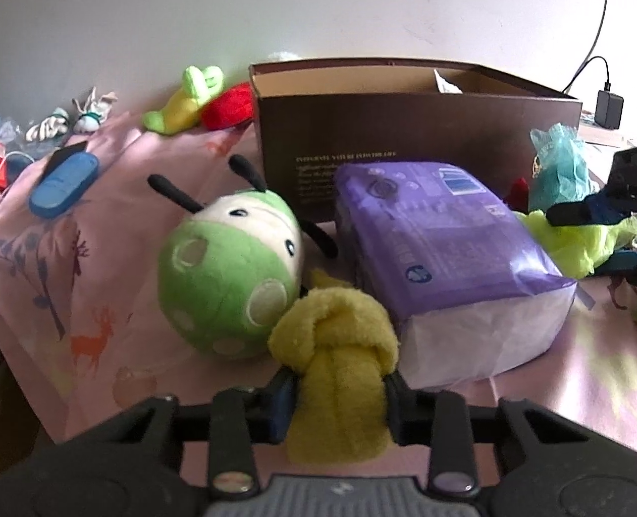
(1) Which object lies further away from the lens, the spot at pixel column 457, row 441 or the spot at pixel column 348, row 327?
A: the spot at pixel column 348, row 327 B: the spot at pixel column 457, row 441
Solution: A: the spot at pixel column 348, row 327
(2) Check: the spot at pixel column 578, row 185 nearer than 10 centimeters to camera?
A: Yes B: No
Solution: B: No
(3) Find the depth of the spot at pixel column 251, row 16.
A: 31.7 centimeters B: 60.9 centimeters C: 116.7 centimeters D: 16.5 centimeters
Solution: B: 60.9 centimeters
